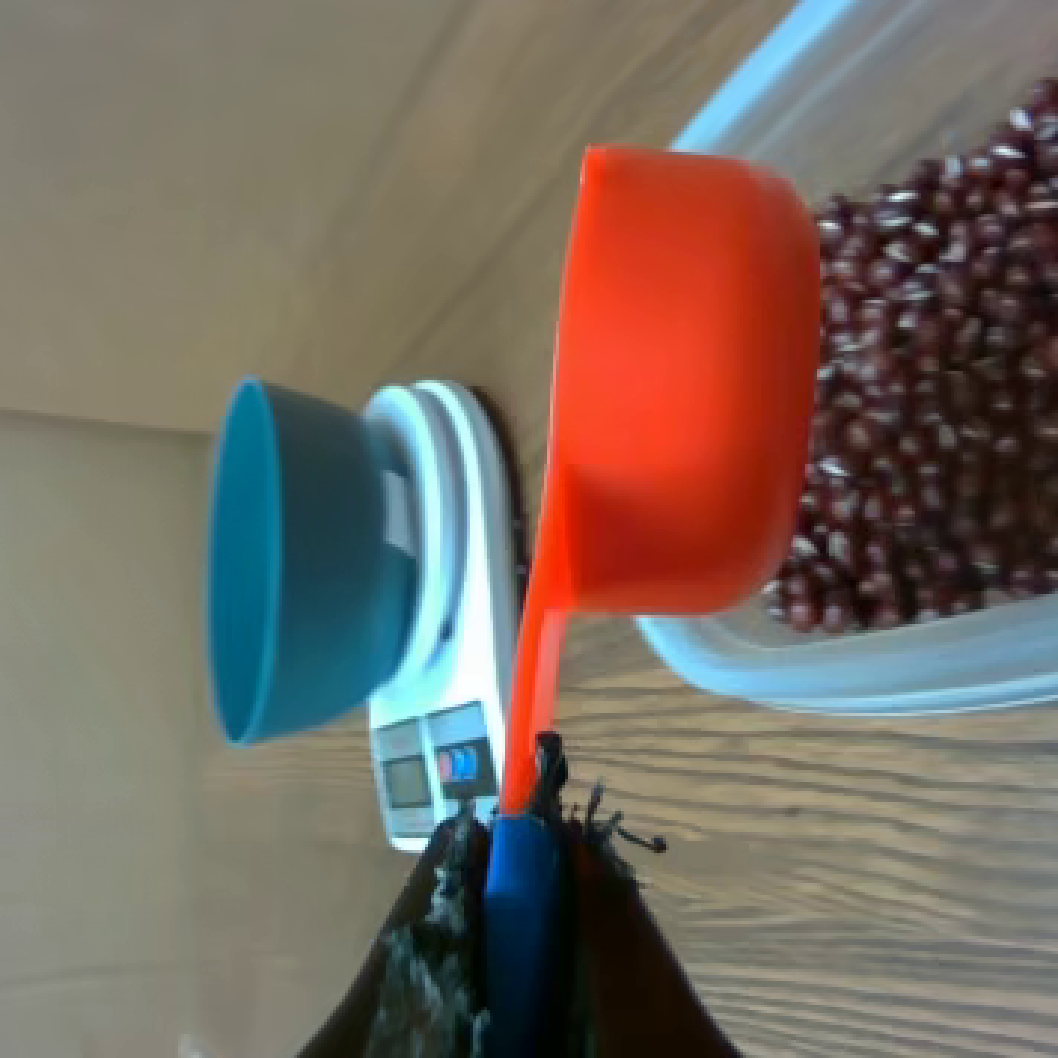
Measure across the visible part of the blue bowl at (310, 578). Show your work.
Actual size ≈ 13.8 cm
Edges: (312, 399), (312, 726)
Size in the image = 726 - 399 = 327 px
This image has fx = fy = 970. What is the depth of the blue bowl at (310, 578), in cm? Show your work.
Distance = focal length * actual size / size in the image = 970 * 13.8 / 327 = 40.9 cm
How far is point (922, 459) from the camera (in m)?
0.185
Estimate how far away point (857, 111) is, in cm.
18.0
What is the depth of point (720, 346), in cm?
10.8
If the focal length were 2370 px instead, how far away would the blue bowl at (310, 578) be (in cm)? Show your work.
Distance = focal length * actual size / size in the image = 2370 * 13.8 / 327 = 100.0 cm
